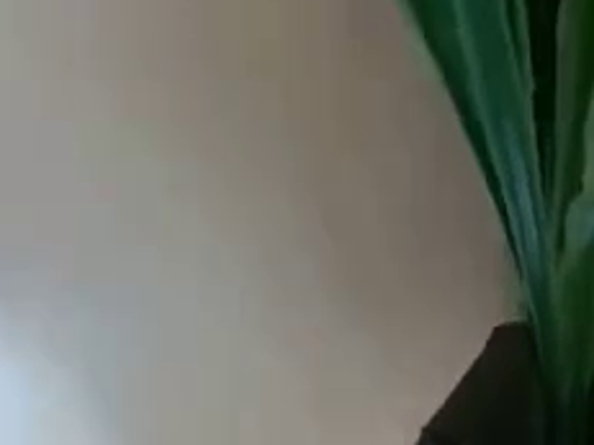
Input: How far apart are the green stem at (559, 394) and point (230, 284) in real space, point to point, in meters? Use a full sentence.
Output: Going straight from the green stem at (559, 394) to point (230, 284) covers 0.05 m.
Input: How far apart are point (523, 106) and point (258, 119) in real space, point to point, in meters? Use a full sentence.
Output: Going straight from point (523, 106) to point (258, 119) covers 0.03 m.
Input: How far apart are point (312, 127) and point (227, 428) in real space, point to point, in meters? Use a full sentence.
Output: Going straight from point (312, 127) to point (227, 428) covers 0.05 m.
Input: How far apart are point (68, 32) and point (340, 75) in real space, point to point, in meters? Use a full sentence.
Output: Going straight from point (68, 32) to point (340, 75) covers 0.03 m.
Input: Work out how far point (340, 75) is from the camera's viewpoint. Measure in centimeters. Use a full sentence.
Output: Point (340, 75) has a depth from the camera of 10 cm.
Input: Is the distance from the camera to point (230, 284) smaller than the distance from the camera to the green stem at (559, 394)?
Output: no
